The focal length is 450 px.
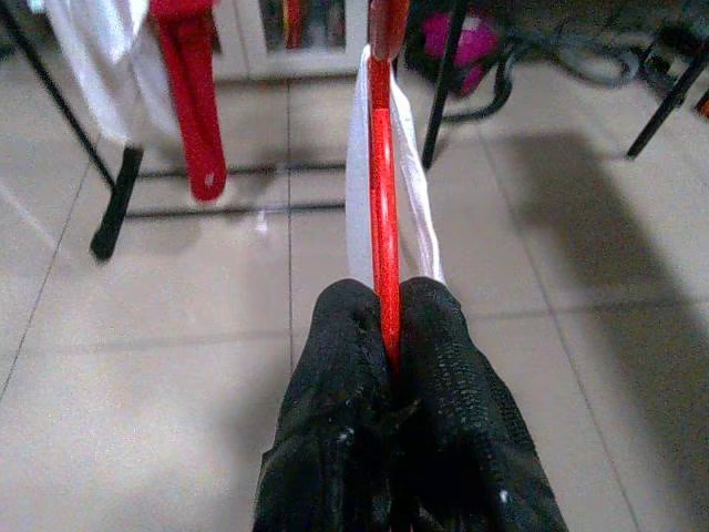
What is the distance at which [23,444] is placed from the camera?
78.0 centimetres

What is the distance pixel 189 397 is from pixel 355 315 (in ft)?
2.759

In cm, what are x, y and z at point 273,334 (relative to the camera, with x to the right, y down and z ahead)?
(-16.7, 14.9, 88.5)

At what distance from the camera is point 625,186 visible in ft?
3.600

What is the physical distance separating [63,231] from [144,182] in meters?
0.218

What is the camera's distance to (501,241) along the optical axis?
3.297 feet

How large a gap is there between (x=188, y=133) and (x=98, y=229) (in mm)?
421

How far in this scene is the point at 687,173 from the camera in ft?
3.685

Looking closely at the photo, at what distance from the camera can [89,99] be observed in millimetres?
756

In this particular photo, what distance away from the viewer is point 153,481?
2.426 ft

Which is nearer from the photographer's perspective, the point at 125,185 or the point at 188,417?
the point at 188,417

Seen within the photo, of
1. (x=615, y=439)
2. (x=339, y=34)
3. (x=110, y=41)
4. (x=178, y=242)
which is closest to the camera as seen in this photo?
(x=110, y=41)

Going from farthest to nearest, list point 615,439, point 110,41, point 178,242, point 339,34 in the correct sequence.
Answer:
point 339,34, point 178,242, point 615,439, point 110,41

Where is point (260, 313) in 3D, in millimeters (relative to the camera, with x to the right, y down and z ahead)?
(-197, 110, 911)

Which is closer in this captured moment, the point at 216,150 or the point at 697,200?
the point at 216,150

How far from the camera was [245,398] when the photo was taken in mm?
816

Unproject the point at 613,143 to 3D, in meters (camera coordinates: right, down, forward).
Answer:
(0.694, -0.314, 1.189)

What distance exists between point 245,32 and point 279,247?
2.003 ft

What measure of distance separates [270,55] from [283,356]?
33.68 inches

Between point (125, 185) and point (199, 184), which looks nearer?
point (199, 184)

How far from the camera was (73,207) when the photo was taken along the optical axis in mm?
1071

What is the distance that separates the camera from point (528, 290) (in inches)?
36.82

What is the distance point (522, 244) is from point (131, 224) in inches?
35.97
